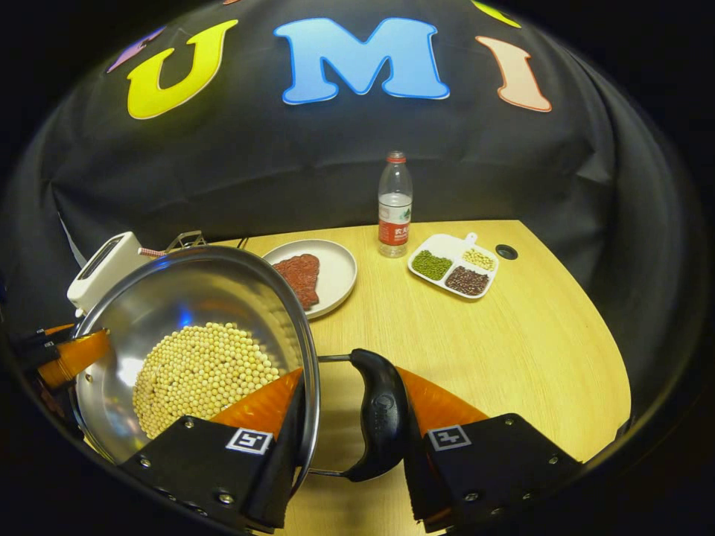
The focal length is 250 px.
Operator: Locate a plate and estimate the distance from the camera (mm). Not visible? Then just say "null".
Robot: <331, 272>, 455 millimetres
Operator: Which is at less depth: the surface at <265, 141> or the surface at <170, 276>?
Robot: the surface at <170, 276>
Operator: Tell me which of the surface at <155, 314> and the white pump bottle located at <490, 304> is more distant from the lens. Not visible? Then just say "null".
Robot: null
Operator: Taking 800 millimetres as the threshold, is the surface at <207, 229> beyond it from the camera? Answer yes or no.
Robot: no
